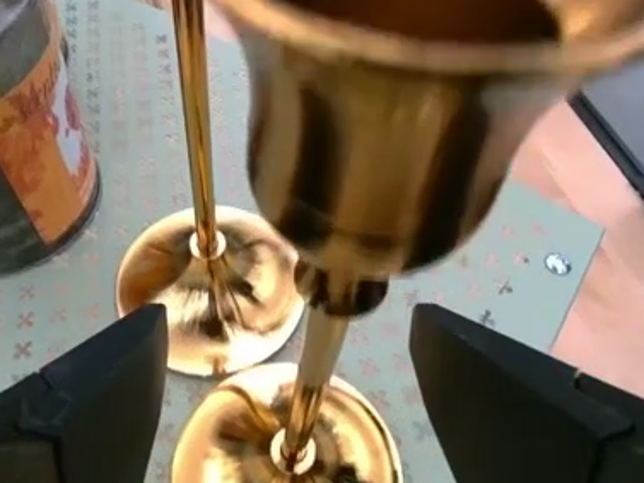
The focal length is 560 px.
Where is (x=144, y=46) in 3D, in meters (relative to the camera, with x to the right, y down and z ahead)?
(-0.089, -0.098, 0.267)

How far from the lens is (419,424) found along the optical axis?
0.180 meters

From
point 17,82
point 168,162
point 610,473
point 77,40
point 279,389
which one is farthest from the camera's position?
point 77,40

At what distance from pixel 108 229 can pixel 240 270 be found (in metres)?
0.059

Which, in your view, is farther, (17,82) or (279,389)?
(279,389)

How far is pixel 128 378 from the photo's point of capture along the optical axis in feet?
0.259

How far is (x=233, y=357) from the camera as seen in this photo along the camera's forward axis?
0.178 meters

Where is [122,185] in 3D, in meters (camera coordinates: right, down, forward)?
(-0.082, -0.023, 0.218)

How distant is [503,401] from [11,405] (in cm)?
6.4

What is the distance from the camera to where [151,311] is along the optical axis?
0.097 meters

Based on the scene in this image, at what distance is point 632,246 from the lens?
1.431ft

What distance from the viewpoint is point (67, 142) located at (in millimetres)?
175

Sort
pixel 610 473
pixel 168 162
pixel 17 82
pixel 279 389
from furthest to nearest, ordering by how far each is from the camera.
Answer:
pixel 168 162
pixel 279 389
pixel 17 82
pixel 610 473

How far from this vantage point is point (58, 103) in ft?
0.536

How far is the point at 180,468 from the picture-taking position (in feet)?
0.511

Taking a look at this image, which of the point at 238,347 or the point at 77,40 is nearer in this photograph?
the point at 238,347

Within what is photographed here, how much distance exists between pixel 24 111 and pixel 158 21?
15.2cm

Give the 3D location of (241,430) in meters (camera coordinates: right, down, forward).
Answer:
(-0.024, 0.055, 0.160)

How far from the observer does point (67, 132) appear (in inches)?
6.83

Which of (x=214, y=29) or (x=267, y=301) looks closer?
(x=267, y=301)

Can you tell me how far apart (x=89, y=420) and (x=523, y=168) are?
452 millimetres

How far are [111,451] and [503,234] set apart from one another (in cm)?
18.5
